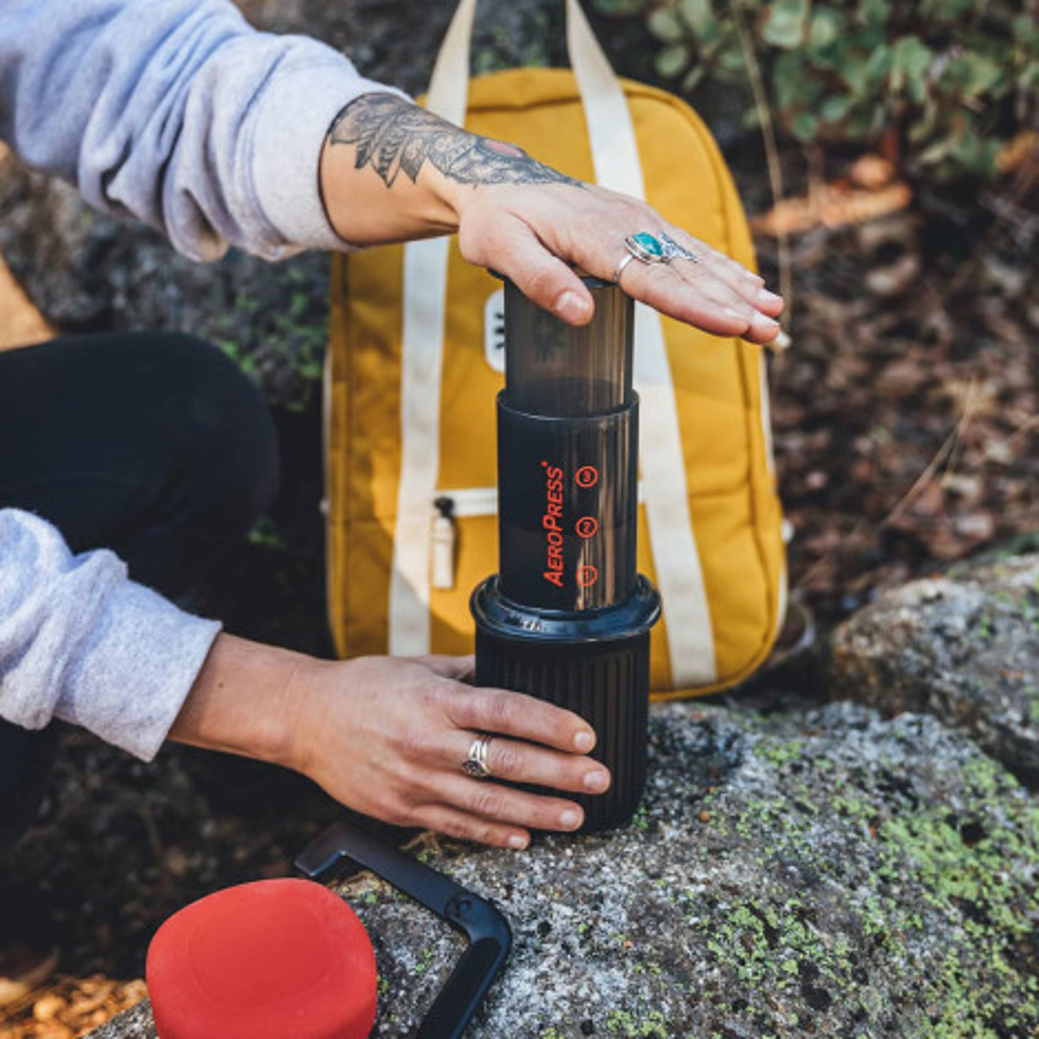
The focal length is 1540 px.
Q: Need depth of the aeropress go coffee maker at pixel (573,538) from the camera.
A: Somewhere near 73.3 centimetres.
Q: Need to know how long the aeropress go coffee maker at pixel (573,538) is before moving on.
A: Looks like 26.5 centimetres.
